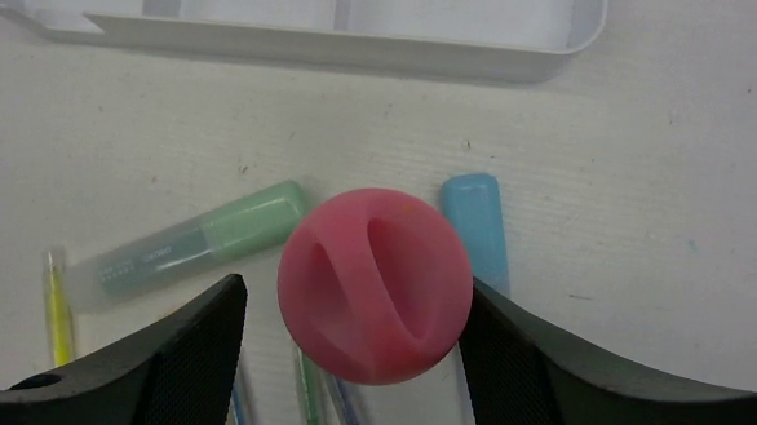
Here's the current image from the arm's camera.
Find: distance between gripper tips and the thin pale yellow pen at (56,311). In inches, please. 6.6
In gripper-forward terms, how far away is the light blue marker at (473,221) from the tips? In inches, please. 1.9
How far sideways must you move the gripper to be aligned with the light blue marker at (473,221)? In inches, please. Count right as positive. 2.0
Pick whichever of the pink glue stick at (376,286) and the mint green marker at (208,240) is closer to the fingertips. pink glue stick
